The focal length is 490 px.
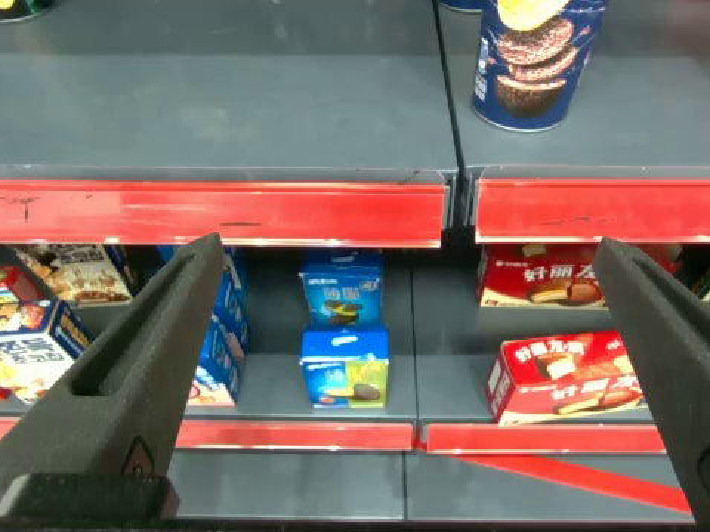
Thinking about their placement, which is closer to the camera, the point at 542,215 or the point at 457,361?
the point at 542,215

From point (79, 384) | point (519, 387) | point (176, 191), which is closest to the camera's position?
point (79, 384)

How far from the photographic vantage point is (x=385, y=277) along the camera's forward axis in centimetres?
76.0

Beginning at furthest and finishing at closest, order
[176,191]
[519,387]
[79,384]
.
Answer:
[519,387], [176,191], [79,384]

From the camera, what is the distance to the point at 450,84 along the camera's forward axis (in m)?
0.345

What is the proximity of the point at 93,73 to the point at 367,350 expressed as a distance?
13.85 inches

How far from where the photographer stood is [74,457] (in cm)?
6.7

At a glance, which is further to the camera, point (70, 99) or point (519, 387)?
point (519, 387)

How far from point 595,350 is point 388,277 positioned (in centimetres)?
31.6

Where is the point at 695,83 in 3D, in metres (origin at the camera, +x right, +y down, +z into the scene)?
(0.249, -0.133, 0.338)

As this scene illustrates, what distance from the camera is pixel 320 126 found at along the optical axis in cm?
31.7

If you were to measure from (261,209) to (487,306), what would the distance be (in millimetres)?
509

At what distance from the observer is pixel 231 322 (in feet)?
2.035

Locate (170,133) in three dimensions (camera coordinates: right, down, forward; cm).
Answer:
(-11.7, -8.5, 31.6)

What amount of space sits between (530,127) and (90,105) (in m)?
0.297

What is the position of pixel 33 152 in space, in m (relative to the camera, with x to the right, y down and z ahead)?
(-0.199, -0.070, 0.308)

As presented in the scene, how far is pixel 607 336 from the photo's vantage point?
0.575 m

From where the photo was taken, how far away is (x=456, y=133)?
0.316m

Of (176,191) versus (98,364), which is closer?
(98,364)

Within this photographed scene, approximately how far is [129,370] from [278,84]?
30.3cm

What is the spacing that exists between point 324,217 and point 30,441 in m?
0.232

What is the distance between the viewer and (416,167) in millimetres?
290

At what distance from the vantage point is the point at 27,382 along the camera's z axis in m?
0.588
